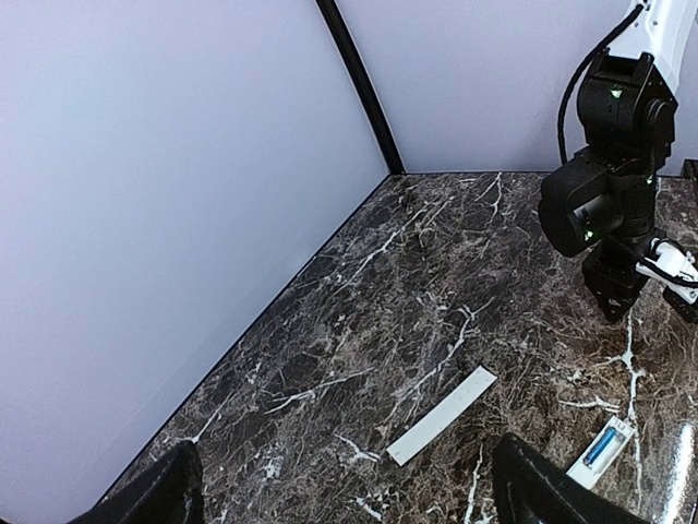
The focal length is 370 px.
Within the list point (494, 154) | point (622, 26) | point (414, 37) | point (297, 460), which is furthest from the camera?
point (494, 154)

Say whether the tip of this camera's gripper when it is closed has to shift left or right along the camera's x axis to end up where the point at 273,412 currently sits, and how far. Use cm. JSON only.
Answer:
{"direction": "left", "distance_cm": 9.7}

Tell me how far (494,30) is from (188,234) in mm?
702

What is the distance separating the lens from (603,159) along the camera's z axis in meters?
0.252

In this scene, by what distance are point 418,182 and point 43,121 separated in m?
0.761

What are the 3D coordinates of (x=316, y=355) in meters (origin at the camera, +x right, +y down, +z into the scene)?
(-0.035, 0.138, 0.554)

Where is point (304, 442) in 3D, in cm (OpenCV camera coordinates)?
(-4.5, 22.8, 43.8)

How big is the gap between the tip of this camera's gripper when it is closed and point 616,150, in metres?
0.314

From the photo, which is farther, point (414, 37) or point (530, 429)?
point (414, 37)

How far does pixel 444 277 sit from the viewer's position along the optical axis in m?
0.569

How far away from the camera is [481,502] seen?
29.6 cm

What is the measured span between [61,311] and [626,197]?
0.705 metres

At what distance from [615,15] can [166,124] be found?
0.812m

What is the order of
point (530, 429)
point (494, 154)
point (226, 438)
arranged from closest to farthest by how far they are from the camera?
point (530, 429) → point (226, 438) → point (494, 154)

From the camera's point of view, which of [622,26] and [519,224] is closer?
[622,26]

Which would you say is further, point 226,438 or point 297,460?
point 226,438

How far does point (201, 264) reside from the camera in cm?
62.3

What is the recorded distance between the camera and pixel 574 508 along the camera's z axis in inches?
2.07

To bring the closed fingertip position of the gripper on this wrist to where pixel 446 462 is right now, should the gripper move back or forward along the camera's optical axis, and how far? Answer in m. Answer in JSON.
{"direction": "forward", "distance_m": 0.253}

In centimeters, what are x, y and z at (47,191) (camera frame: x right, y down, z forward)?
(-42.3, -10.4, 42.0)

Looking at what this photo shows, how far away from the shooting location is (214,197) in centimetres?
63.1

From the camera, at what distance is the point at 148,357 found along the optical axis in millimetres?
560

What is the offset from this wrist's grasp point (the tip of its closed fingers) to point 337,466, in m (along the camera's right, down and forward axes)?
(-0.005, 0.182, 0.300)

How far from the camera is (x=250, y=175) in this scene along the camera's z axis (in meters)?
0.680

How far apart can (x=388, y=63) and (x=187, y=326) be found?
72.8 cm

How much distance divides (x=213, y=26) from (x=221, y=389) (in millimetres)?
649

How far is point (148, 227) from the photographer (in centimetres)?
54.8
